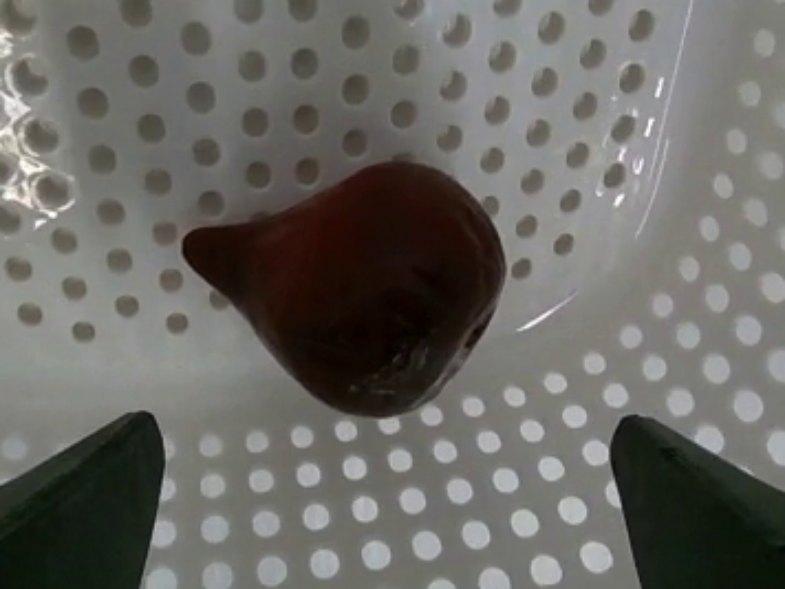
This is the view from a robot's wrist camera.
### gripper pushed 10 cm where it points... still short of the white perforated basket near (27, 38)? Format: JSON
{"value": false}

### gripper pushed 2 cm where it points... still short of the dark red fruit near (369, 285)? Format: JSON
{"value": true}

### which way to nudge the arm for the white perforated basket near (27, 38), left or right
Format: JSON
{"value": "left"}

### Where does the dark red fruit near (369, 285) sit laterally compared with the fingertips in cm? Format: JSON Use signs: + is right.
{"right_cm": -0.5}

